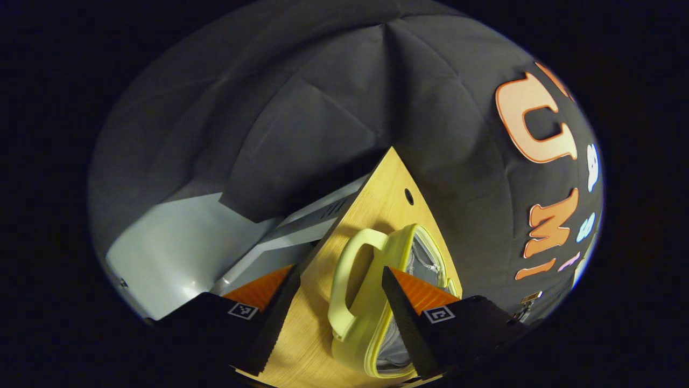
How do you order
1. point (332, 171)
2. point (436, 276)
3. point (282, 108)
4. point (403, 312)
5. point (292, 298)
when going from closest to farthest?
point (403, 312) < point (292, 298) < point (436, 276) < point (282, 108) < point (332, 171)

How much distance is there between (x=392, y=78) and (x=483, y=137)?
32.9cm

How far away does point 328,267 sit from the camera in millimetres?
185

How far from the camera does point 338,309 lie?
0.426 ft

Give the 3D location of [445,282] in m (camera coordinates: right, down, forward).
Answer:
(0.224, 0.212, 0.286)

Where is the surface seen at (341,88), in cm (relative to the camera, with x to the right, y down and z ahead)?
(-0.9, -37.2, 41.9)

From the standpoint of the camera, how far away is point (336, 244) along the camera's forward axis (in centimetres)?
20.8

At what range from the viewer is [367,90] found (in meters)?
0.415

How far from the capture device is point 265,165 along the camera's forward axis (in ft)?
2.044

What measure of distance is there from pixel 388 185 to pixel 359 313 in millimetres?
323

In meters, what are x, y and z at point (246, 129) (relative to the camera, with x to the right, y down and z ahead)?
(-0.347, -0.276, 0.497)

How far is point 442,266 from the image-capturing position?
30.4 centimetres

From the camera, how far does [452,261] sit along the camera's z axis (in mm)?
657

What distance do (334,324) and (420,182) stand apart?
57.1 cm

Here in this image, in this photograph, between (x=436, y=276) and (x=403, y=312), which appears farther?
(x=436, y=276)

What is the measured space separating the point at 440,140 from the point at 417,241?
0.366 meters

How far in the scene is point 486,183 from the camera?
1.354 feet

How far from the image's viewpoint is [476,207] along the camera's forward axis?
480mm

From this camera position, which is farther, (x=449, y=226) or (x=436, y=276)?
(x=449, y=226)

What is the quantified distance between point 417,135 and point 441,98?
162mm

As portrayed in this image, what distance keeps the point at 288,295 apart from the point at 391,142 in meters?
0.588

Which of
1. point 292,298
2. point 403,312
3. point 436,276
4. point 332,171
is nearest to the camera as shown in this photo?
point 403,312

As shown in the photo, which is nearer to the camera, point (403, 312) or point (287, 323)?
point (403, 312)
